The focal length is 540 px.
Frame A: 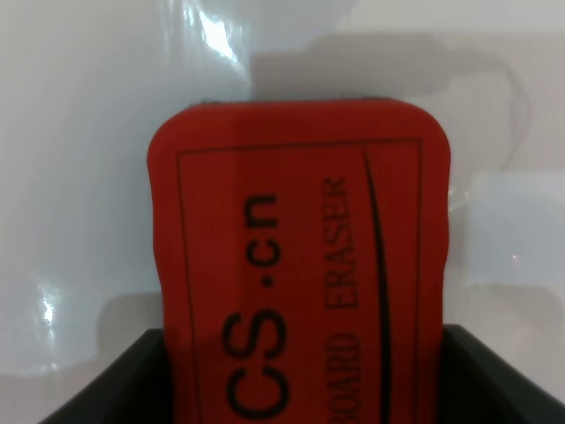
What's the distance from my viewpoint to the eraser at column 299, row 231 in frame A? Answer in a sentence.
The eraser at column 299, row 231 in frame A sits 10.5 centimetres from the camera.
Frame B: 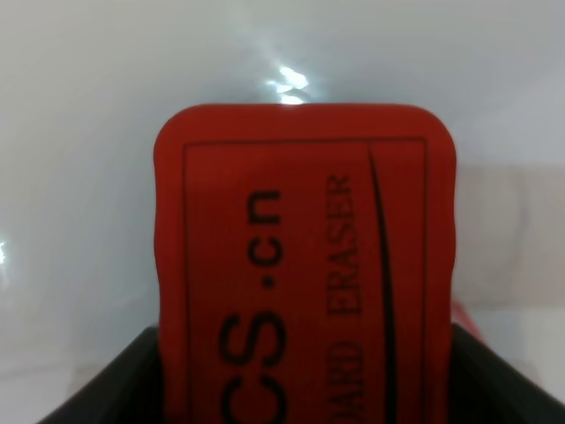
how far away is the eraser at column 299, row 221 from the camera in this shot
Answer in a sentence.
Along the camera's viewing axis, the eraser at column 299, row 221 is 8.7 centimetres out.
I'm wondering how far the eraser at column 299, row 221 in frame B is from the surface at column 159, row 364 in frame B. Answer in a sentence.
Taking depth into account, the surface at column 159, row 364 in frame B and the eraser at column 299, row 221 in frame B are 3.4 centimetres apart.
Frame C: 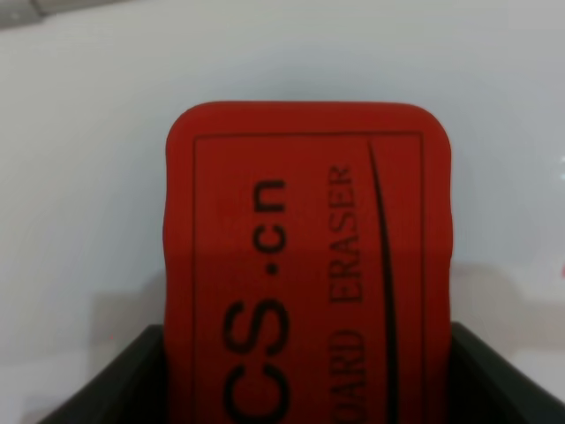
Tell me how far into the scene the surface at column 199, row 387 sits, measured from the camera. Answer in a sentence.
Measured from the camera, the surface at column 199, row 387 is 9.3 centimetres away.
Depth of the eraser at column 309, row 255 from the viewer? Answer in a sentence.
The depth of the eraser at column 309, row 255 is 9.2 centimetres.
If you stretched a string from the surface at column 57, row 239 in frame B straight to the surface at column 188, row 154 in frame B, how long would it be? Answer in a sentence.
The 3D distance between the surface at column 57, row 239 in frame B and the surface at column 188, row 154 in frame B comes to 4.6 centimetres.
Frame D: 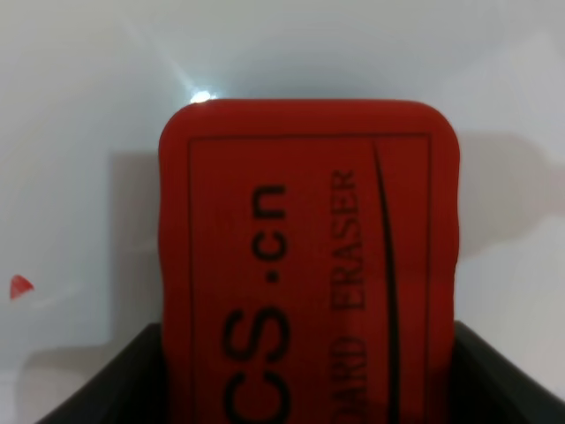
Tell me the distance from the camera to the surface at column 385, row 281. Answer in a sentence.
From the lens, the surface at column 385, row 281 is about 9.0 centimetres away.
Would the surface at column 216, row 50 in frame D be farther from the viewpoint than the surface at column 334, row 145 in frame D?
Yes
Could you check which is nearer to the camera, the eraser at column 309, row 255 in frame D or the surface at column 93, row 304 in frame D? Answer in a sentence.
Between the eraser at column 309, row 255 in frame D and the surface at column 93, row 304 in frame D, the one closer to the camera is the eraser at column 309, row 255 in frame D.
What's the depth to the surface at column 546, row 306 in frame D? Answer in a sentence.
The surface at column 546, row 306 in frame D is at a depth of 12.7 centimetres.
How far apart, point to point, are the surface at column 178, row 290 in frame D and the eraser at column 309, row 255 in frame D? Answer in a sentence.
distance from the surface at column 178, row 290 in frame D to the eraser at column 309, row 255 in frame D is roughly 2.3 centimetres
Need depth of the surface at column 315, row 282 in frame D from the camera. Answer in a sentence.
Along the camera's viewing axis, the surface at column 315, row 282 in frame D is 9.0 centimetres out.
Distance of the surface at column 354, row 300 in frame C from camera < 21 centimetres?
Yes
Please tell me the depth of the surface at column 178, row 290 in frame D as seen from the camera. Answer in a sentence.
From the lens, the surface at column 178, row 290 in frame D is about 9.0 centimetres away.
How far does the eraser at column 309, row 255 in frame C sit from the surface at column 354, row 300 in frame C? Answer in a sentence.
The straight-line distance between the surface at column 354, row 300 in frame C and the eraser at column 309, row 255 in frame C is 1.1 centimetres.
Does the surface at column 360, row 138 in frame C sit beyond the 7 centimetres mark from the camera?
Yes
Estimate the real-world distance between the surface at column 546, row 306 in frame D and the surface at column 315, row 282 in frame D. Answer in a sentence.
The surface at column 546, row 306 in frame D and the surface at column 315, row 282 in frame D are 6.9 centimetres apart.
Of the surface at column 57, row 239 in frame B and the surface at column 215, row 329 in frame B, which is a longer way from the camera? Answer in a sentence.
Depth comparison of the surface at column 57, row 239 in frame B and the surface at column 215, row 329 in frame B: the farther is the surface at column 57, row 239 in frame B.
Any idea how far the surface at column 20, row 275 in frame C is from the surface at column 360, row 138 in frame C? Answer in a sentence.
Going straight from the surface at column 20, row 275 in frame C to the surface at column 360, row 138 in frame C covers 8.4 centimetres.
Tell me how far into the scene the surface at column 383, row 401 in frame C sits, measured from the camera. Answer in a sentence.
The surface at column 383, row 401 in frame C has a depth from the camera of 9.4 centimetres.
